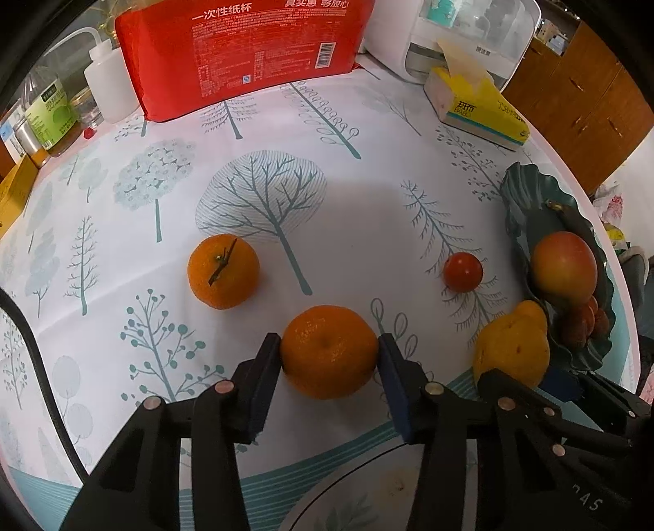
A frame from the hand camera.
What depth would a depth sensor at the camera report for point (365,90)? No need to be exact. Spell it out. -> ten inches
Length of the straight line joining point (365,90) and point (410,133)? No need to be exact. Spell it out. -> four inches
For this image, determine the depth of point (330,427). No need to be exact. Spell it out. -> five inches
Can you tell how far point (447,331) is from the camera? No need to be exact. Spell it out. -> six inches
Give me the range from the camera to point (410,133). No need to be exact. Spell it out. -> nine inches
Find the depth of point (187,335). No need to be exact. Spell it out. -> five inches
which of point (290,67) and point (417,237) does the camera see from farther away -> point (290,67)
